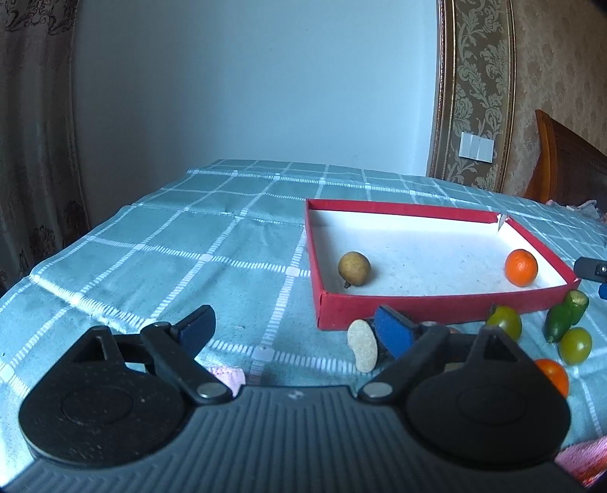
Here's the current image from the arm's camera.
<question>Estimate the distance that separates the red box near (437, 261) and the small brown round fruit near (355, 267). Use inches.</question>
<answer>4.6 in</answer>
<question>width of the small brown round fruit near (355, 267), in inches?</question>
<answer>1.1 in</answer>
